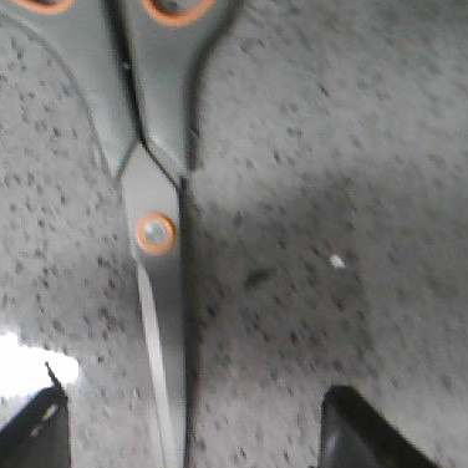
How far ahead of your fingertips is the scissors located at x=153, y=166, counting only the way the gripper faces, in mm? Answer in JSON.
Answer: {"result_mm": 67}
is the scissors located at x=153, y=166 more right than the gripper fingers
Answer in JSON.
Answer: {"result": false}
